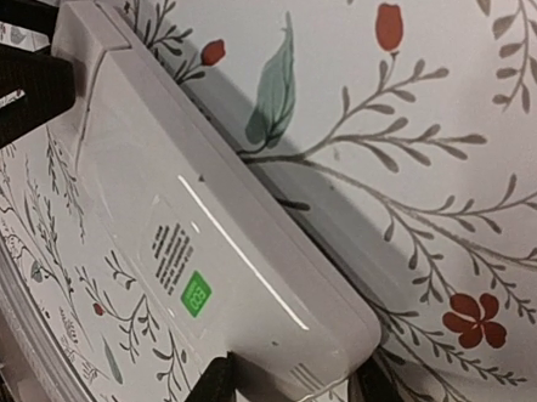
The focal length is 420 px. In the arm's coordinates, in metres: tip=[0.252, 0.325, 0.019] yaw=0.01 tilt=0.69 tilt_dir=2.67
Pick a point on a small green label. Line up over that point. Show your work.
Small green label: at (196, 295)
Going straight down, the gripper lands at: (291, 374)
Offset right in the image ≈ -0.021 m
Offset up in the image ≈ 0.020 m
Image right, in the arm's axes = (cos(yaw), sin(yaw)) = (cos(0.01), sin(0.01)) = (1.000, 0.010)
Image up, in the arm's axes = (-sin(yaw), cos(yaw)) = (-0.010, 1.000)
Move = offset right × image right + offset up × image up = -0.021 × (1.000, 0.010) + 0.020 × (-0.010, 1.000) = (-0.021, 0.020) m
New position = tip + move = (0.252, 0.325) + (-0.021, 0.020) = (0.231, 0.345) m
Length of the move = √((-0.021)² + 0.020²) = 0.029 m
Lined up before moving (within 0.02 m)? 0.029 ≥ 0.02, so no
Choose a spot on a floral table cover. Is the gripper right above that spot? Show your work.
Floral table cover: at (461, 125)
Going straight down, the gripper lands at: (291, 374)
Offset right in the image ≈ 0.035 m
Offset up in the image ≈ 0.061 m
Image right, in the arm's axes = (cos(yaw), sin(yaw)) = (cos(0.01), sin(0.01)) = (1.000, 0.010)
Image up, in the arm's axes = (-sin(yaw), cos(yaw)) = (-0.010, 1.000)
Move = offset right × image right + offset up × image up = 0.035 × (1.000, 0.010) + 0.061 × (-0.010, 1.000) = (0.034, 0.061) m
New position = tip + move = (0.252, 0.325) + (0.034, 0.061) = (0.286, 0.386) m
Length of the move = √(0.034² + 0.061²) = 0.070 m
Lined up (within 0.02 m)? 0.070 ≥ 0.02, so no
